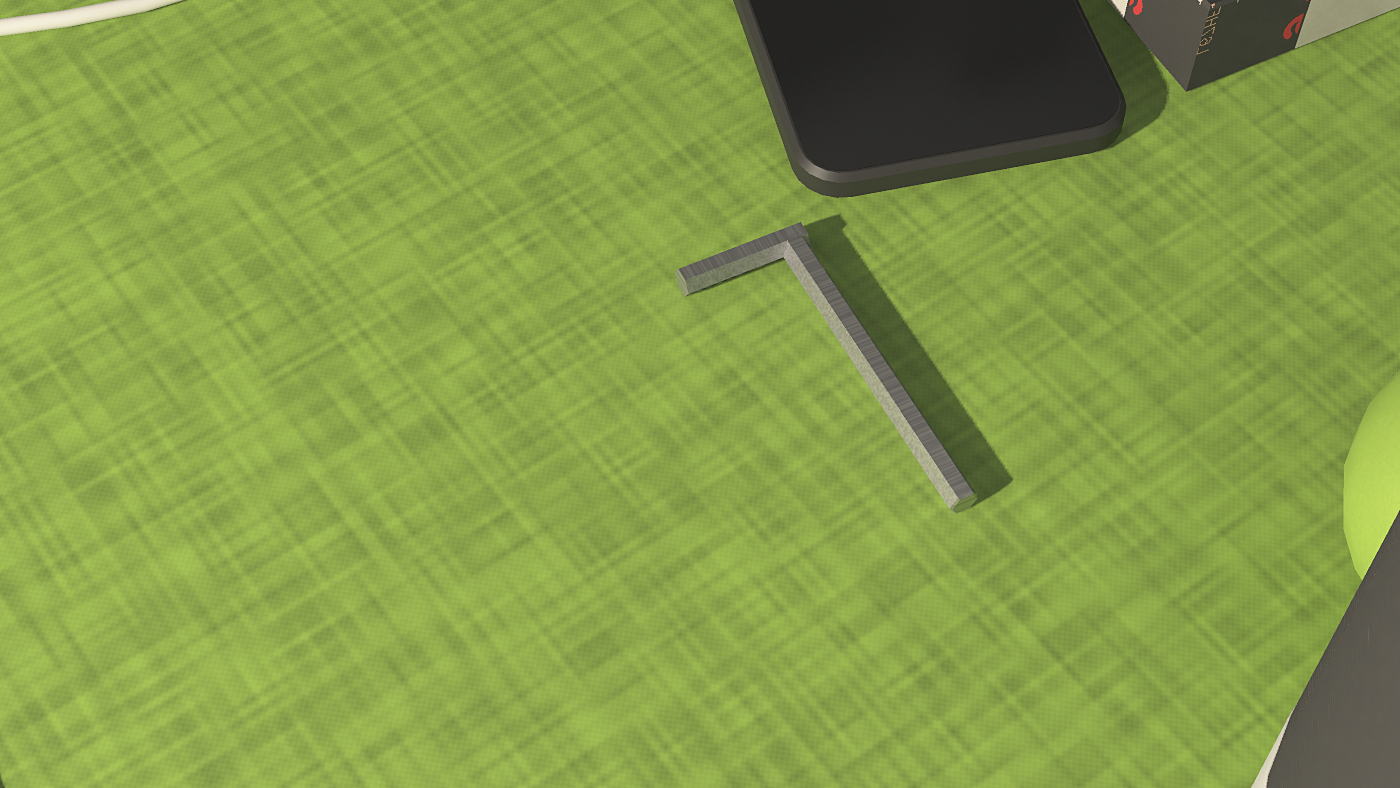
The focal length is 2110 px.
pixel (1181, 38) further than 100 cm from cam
no
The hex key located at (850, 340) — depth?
around 43.1 cm
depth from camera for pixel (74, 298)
around 44.2 cm
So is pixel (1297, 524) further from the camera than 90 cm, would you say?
no
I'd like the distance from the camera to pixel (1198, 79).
around 47.5 cm
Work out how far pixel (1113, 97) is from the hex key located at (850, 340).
around 8.9 cm
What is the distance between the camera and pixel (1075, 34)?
around 47.6 cm
